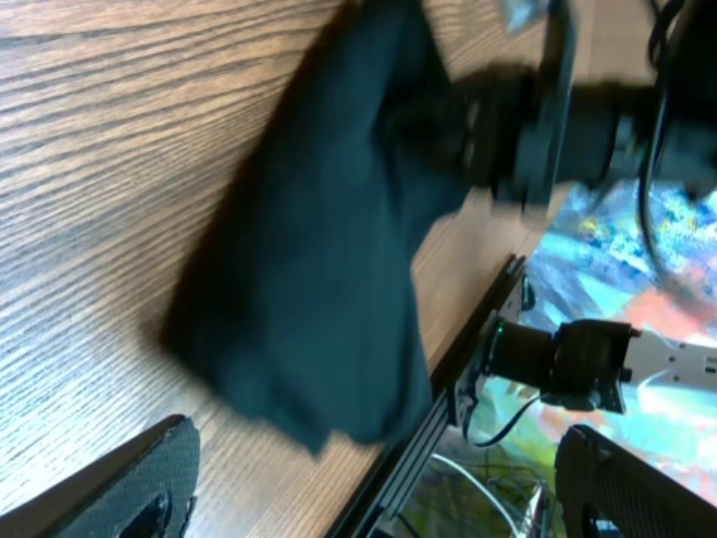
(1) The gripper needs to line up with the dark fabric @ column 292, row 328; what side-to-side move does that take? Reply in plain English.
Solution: Estimate: 1.7 inches to the left.
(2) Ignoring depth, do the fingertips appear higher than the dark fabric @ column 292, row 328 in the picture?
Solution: No.
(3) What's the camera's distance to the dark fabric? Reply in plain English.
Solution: 9.3 inches, roughly.
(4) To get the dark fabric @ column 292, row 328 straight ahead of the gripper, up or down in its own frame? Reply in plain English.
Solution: The gripper should go down.
